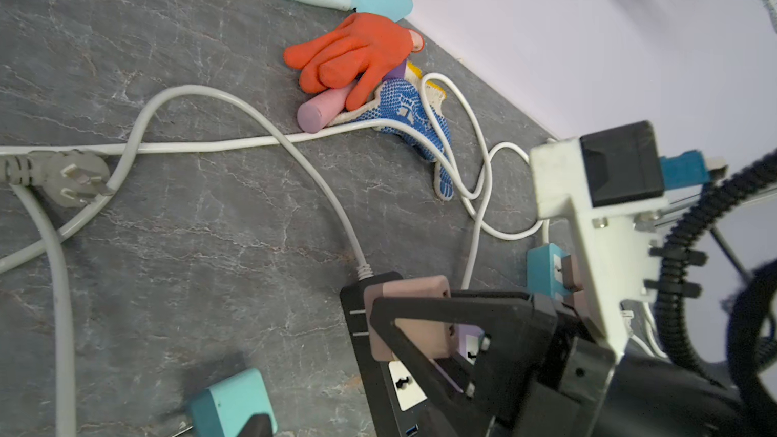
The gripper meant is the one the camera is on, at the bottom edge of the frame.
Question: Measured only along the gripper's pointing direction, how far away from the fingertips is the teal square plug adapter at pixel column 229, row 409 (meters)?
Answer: 0.082m

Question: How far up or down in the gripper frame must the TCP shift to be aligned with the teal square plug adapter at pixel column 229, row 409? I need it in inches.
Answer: down 3.6in

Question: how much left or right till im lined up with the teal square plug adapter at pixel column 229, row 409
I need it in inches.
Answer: left 2.5in

